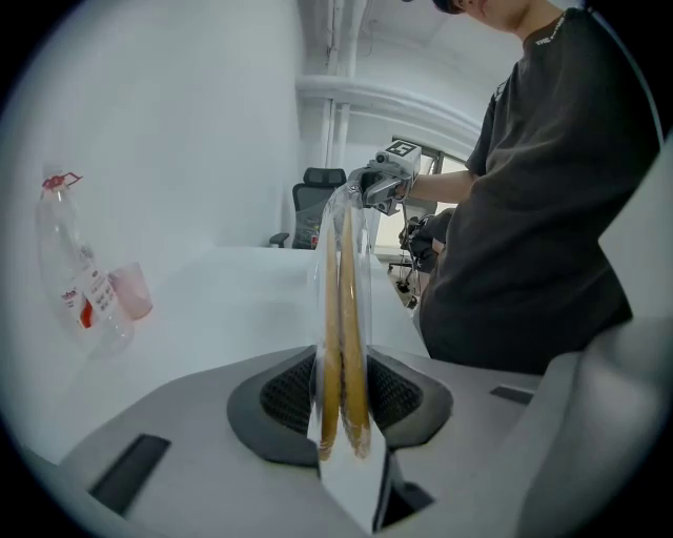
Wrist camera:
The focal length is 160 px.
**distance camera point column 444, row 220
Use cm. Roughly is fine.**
Close to 120 cm.

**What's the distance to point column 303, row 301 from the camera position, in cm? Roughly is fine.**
It's roughly 32 cm from the lens.

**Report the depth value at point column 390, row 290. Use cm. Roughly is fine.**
38 cm or so.

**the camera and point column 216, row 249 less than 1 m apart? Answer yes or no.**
Yes

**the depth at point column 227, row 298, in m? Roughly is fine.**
About 0.29 m from the camera.

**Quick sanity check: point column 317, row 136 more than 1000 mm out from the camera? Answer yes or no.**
Yes

